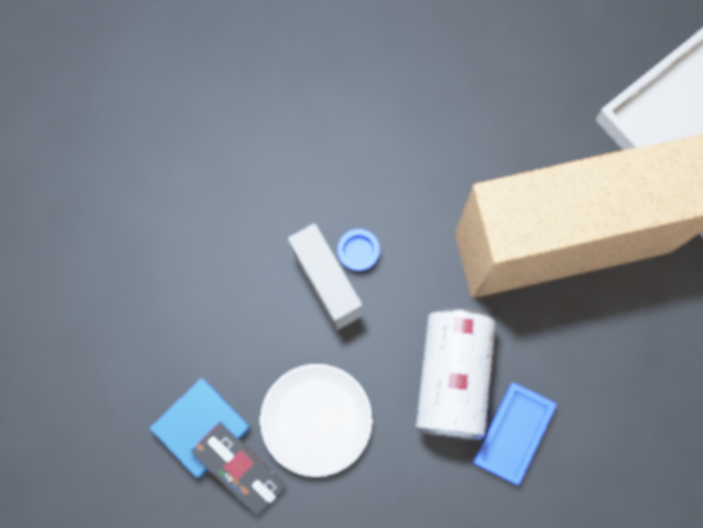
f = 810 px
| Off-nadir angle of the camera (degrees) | 14° |
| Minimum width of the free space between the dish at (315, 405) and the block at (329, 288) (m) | 0.04 m |
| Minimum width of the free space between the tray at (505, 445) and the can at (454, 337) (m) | 0.01 m |
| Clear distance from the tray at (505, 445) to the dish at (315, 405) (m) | 0.11 m |
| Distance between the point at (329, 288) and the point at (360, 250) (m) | 0.08 m |
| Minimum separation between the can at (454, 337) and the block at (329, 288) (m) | 0.07 m |
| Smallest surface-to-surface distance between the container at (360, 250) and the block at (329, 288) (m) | 0.01 m |
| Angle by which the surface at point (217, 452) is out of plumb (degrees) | 74° |
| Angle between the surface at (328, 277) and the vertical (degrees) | 90° |
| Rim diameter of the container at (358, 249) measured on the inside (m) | 0.03 m |
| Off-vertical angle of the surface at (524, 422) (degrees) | 90° |
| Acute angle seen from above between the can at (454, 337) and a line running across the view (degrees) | 83° |
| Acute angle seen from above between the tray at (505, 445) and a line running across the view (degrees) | 63° |
